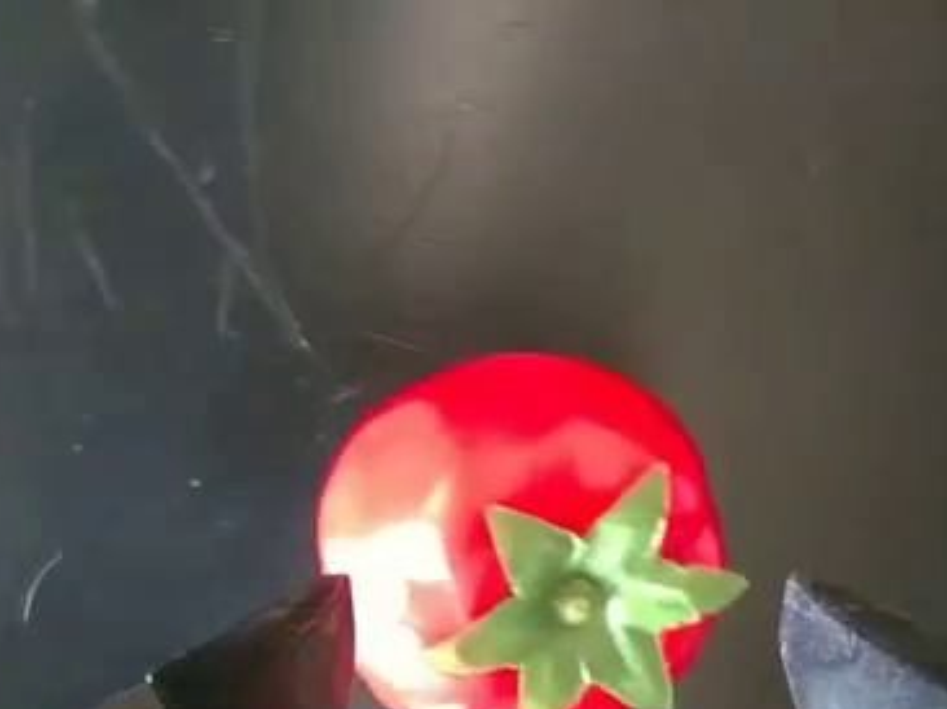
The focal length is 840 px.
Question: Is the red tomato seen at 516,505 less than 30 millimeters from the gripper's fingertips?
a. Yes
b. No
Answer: a.

